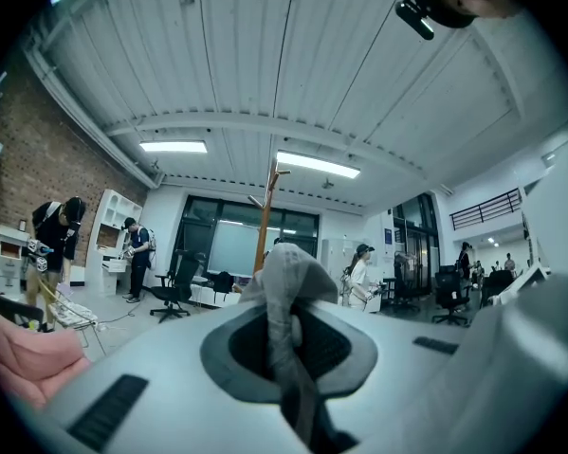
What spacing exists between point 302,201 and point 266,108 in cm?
213.9

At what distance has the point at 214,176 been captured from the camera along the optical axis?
2.84m

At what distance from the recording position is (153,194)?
2.68 m

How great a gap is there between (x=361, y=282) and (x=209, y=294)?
263.1 centimetres

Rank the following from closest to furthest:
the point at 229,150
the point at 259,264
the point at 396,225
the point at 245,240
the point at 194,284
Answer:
the point at 259,264, the point at 229,150, the point at 194,284, the point at 245,240, the point at 396,225

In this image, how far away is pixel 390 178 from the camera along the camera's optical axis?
7.232ft

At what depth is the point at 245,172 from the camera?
2.63m

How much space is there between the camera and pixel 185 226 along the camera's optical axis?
3.03m

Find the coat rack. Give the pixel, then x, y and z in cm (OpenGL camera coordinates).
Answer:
[262, 227], at (-9.1, -0.4, -58.9)

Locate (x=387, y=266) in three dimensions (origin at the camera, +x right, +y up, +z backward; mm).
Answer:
(2803, -1080, -3306)

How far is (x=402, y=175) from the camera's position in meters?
2.04

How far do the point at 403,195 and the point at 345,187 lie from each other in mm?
1201

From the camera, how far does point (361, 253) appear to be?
5.952 feet

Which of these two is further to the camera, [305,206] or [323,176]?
[305,206]

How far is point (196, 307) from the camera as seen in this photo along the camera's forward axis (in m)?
2.24

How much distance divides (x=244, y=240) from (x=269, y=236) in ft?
1.98

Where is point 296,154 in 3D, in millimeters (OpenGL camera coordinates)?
(150, 881, -1602)

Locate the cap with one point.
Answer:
[287, 299]

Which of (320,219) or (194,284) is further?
(320,219)
